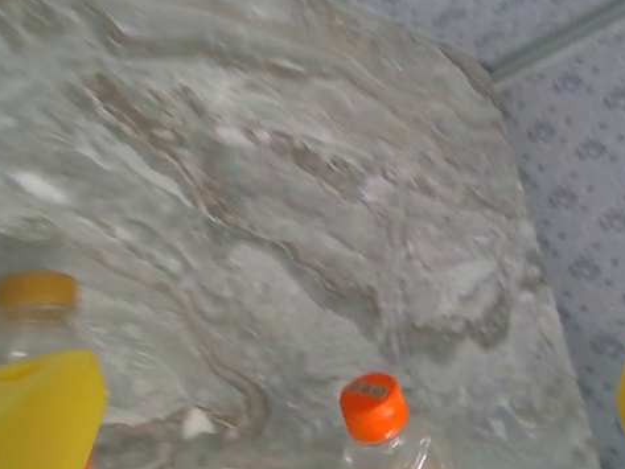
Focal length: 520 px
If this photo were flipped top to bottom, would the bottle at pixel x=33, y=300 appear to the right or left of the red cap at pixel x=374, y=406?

left

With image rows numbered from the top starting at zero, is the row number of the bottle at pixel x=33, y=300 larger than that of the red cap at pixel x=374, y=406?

no

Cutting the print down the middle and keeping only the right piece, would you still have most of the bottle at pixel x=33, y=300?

no

